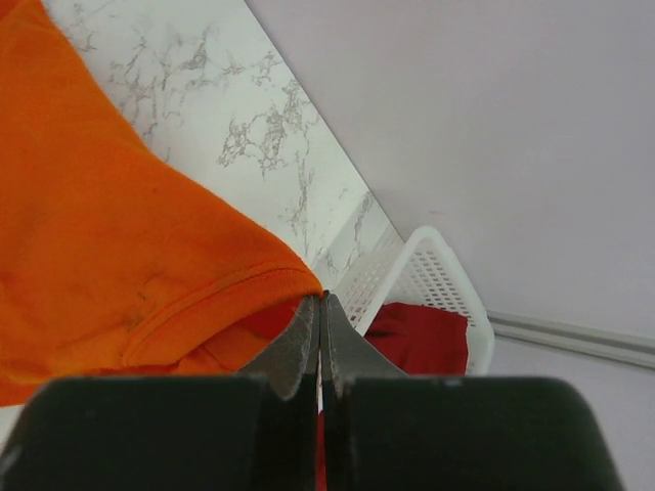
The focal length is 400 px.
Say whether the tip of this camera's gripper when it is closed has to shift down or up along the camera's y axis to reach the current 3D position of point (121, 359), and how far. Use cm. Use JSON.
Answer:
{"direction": "down", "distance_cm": 4.6}

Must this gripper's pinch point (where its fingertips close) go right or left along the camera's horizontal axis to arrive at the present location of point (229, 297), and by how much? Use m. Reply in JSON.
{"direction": "left", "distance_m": 0.046}

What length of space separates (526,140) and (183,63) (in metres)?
0.314

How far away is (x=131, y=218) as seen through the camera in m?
0.252

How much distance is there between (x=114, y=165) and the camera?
25.6 centimetres

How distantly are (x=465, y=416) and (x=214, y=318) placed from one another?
0.182 meters

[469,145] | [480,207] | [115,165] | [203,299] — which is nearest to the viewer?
[203,299]

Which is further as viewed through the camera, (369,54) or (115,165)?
(369,54)

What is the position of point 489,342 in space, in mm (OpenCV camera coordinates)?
(230, 134, 558)

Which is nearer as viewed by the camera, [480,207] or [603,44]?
[603,44]

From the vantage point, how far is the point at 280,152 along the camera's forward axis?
43.4cm

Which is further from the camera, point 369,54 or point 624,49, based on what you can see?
point 369,54

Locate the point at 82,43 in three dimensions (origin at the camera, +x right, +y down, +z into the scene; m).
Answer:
(-0.190, -0.158, 0.308)

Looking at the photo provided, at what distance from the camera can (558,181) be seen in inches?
14.21

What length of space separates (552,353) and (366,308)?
0.308m

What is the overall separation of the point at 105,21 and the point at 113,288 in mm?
222

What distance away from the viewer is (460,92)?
13.69 inches

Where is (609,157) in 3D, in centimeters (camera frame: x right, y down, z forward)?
(22.8, -7.2, 31.8)

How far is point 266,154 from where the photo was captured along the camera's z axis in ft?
1.387

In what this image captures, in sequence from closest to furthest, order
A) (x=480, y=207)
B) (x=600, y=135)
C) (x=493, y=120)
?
(x=600, y=135) → (x=493, y=120) → (x=480, y=207)

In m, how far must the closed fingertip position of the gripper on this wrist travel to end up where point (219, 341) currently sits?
0.083

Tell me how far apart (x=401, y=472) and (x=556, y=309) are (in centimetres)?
56.1

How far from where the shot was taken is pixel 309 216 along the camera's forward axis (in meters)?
0.464

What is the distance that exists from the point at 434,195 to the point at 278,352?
41.3cm

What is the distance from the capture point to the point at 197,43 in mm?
367

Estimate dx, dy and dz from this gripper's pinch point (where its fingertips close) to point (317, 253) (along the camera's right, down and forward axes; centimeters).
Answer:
(-0.7, -1.3, 32.7)

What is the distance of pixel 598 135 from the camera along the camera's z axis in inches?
12.19
